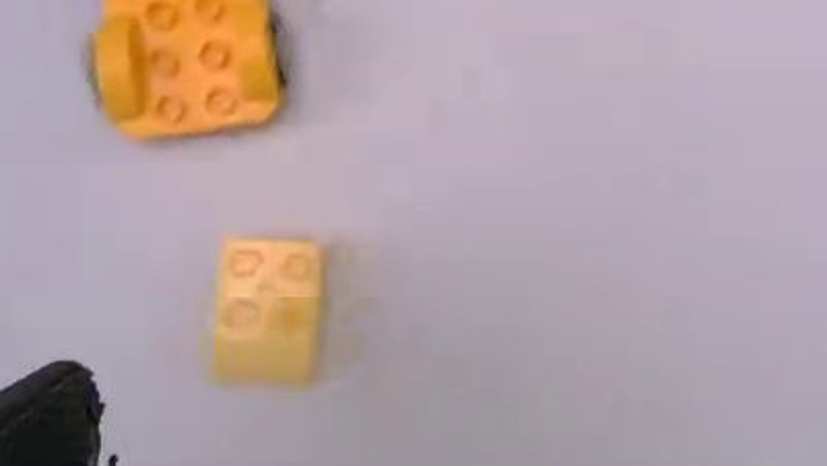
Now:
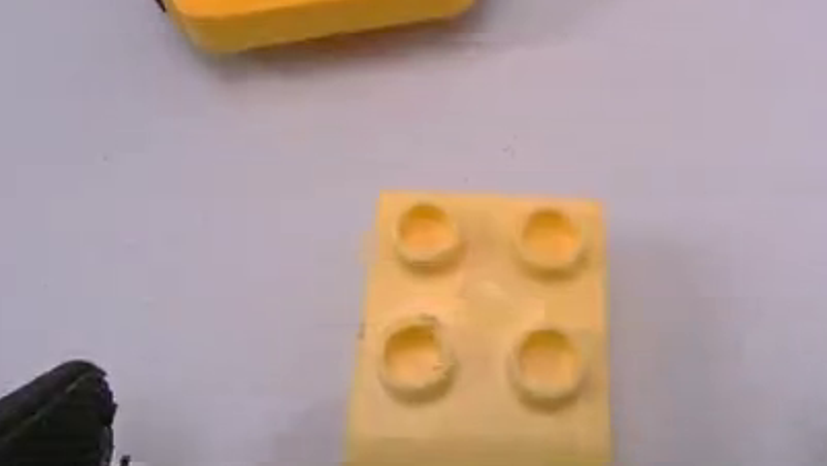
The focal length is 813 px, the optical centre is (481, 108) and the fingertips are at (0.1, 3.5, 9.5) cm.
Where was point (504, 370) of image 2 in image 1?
[274, 315]
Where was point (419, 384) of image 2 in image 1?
[240, 322]
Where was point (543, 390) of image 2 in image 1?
[287, 325]
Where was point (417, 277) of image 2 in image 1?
[239, 278]
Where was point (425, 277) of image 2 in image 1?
[242, 278]
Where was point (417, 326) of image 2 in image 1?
[239, 300]
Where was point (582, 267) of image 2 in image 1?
[309, 275]
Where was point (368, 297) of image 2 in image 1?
[218, 288]
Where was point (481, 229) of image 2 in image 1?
[268, 259]
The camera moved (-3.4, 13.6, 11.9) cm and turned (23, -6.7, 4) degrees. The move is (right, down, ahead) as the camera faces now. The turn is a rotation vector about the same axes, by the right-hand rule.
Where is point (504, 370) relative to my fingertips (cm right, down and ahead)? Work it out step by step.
In image 1: (274, 315)
Lens distortion: small
Corrected for the turn = (274, 315) rotated by (-23, 6.7, -4) degrees = (371, 730)
Parallax in y = 730 - 370 = 360 px
Pixels from centre = 730 - 108 = 622 px
Depth = (focal length × move down - pixels from centre × move ahead) / parallax = (813 × 13.6 - 622 × 11.9) / 360 = (11056.8 - 7401.8) / 360 = 3655 / 360 = 10.2 cm
Right of the camera = (x - centre x) × depth / focal length = (504 - 481) × 10.2 / 813 = 0.3 cm
Down from the camera = (y - centre y) × depth / focal length = (370 - 108) × 10.2 / 813 = 3.3 cm
Offset = (right, down, depth) - fingertips = (0.3, 3.3, 10.2) - (0.1, 3.5, 9.5) = (0.2, -0.2, 0.7) cm
Between the fingers? maybe
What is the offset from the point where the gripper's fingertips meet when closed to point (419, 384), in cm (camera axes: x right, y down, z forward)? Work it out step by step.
In image 1: (240, 322)
Lens distortion: small
Corrected for the turn = (240, 322) rotated by (-23, 6.7, -4) degrees = (331, 741)
Parallax in y = 741 - 384 = 357 px
Pixels from centre = 741 - 108 = 633 px
Depth = (focal length × move down - pixels from centre × move ahead) / parallax = (813 × 13.6 - 633 × 11.9) / 357 = (11056.8 - 7532.7) / 357 = 3524.1 / 357 = 9.9 cm
Right of the camera = (x - centre x) × depth / focal length = (419 - 481) × 9.9 / 813 = -0.8 cm
Down from the camera = (y - centre y) × depth / focal length = (384 - 108) × 9.9 / 813 = 3.4 cm
Offset = (right, down, depth) - fingertips = (-0.8, 3.4, 9.9) - (0.1, 3.5, 9.5) = (-0.9, -0.1, 0.4) cm
Between the fingers? yes
